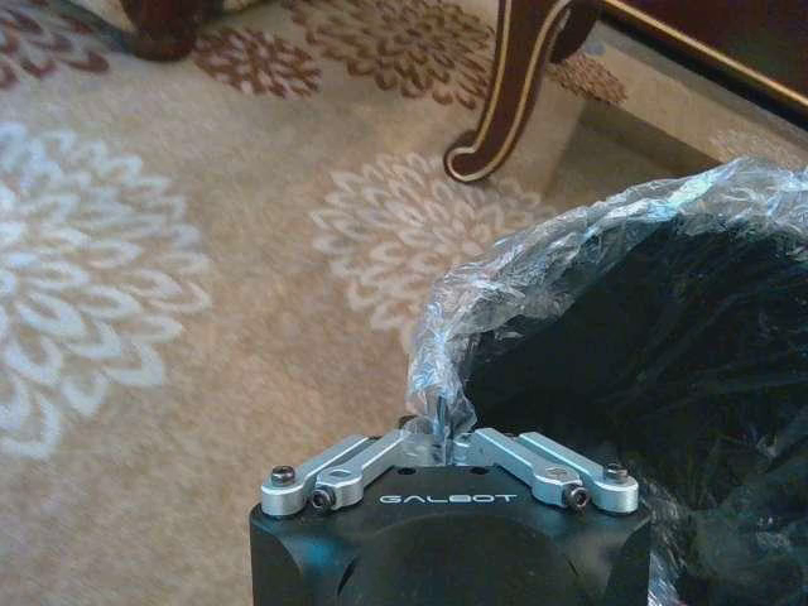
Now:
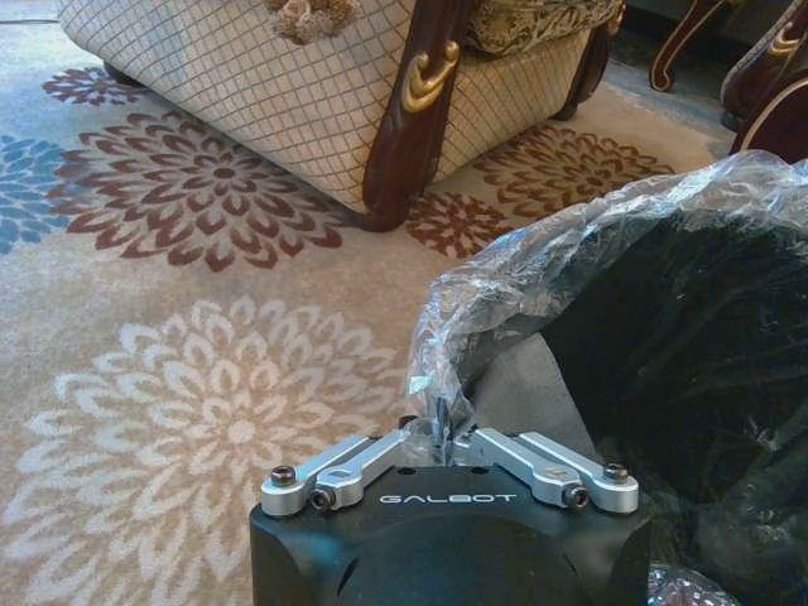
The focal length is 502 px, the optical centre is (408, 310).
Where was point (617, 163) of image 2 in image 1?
[440, 19]
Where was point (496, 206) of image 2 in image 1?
[304, 47]
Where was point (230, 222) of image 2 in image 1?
out of view
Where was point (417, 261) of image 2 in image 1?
[205, 95]
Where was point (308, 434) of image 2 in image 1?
[54, 260]
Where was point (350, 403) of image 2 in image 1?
[110, 229]
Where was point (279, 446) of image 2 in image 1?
[14, 272]
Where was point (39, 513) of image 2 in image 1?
out of view
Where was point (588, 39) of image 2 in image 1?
out of view
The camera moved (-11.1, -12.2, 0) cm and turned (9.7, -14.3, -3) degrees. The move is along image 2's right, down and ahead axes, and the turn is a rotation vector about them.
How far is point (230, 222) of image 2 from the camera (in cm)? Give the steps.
Match in image 1: out of view, so can't triangulate
Depth by eye ≈ 86.0 cm
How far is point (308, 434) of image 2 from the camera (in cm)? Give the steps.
Match in image 1: (54, 260)
Lens distortion: small
Without the rotation = (54, 260) rotated by (-9.7, 14.3, 3) degrees = (218, 333)
Parallax in y = 333 − 434 = -101 px
Pixels from centre = 333 − 310 = 23 px
Depth = (focal length × move down − pixels from centre × move ahead) ÷ parallax = (502 × (-12.2) − 23 × 0) ÷ (-101) = (-6124.4 − 0) ÷ (-101) = -6124.4 ÷ (-101) = 60.6 cm
